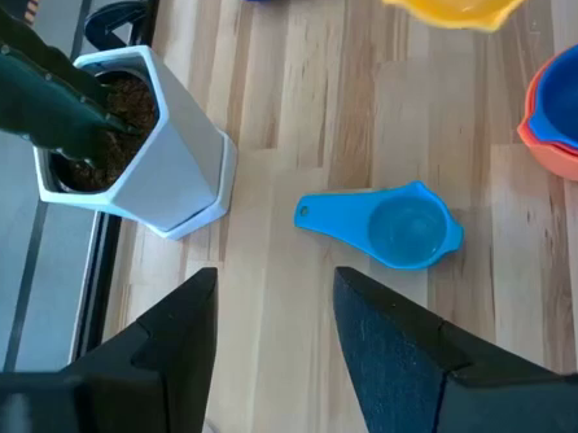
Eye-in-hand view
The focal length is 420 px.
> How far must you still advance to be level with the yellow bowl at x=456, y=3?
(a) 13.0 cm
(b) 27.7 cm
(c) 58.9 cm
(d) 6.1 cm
a
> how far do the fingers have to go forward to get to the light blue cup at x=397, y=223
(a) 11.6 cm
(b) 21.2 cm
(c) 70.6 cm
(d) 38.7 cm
b
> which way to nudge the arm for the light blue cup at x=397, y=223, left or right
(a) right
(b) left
a
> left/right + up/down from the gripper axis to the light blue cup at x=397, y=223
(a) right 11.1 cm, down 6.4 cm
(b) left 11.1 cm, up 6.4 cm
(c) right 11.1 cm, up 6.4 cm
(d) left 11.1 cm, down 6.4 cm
a
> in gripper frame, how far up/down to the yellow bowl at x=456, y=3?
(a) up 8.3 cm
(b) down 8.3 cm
a
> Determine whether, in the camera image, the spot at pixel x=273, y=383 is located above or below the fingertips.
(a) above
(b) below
b
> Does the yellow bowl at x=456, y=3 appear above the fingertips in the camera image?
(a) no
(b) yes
b
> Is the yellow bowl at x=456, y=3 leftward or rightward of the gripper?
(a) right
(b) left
a
